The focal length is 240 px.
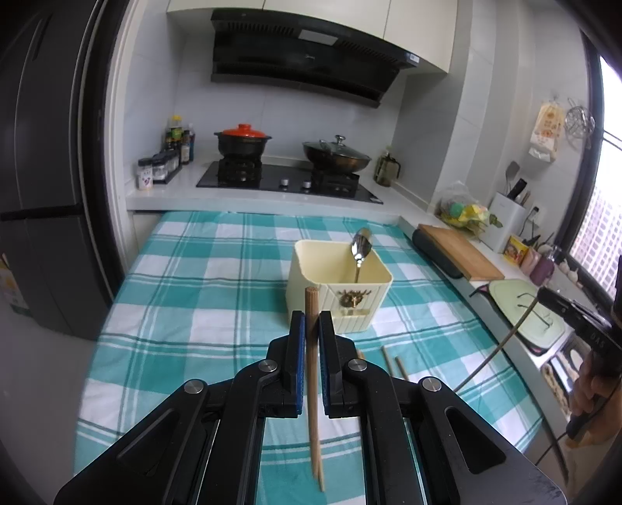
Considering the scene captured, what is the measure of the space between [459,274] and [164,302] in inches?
28.59

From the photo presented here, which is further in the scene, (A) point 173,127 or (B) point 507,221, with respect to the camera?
(A) point 173,127

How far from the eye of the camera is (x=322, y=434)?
260 mm

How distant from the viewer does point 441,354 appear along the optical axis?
407 mm

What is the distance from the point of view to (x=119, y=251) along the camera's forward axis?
63.8 centimetres

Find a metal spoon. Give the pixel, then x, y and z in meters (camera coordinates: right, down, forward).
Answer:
[361,248], at (0.101, -0.016, 0.456)

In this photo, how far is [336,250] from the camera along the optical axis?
0.46 meters

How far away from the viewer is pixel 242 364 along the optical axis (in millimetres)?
332

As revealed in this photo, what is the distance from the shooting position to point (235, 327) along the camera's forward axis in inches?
15.38

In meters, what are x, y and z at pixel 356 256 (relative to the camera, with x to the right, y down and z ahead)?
(0.092, -0.001, 0.460)

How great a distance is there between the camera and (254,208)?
0.75 m

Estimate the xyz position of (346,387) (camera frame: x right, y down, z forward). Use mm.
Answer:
(13, 43, 70)

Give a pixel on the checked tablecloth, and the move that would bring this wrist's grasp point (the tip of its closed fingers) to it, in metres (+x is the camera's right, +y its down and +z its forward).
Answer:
(201, 279), offset (-0.226, 0.011, 0.341)

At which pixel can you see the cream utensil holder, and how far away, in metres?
(361, 311), 0.398 metres

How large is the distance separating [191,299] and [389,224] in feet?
2.46

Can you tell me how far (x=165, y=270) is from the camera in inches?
18.24

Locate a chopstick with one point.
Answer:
(313, 372)

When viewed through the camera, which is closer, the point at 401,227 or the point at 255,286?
the point at 255,286

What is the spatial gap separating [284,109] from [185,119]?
1.706 ft

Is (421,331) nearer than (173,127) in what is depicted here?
Yes

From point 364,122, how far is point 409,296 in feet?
3.48
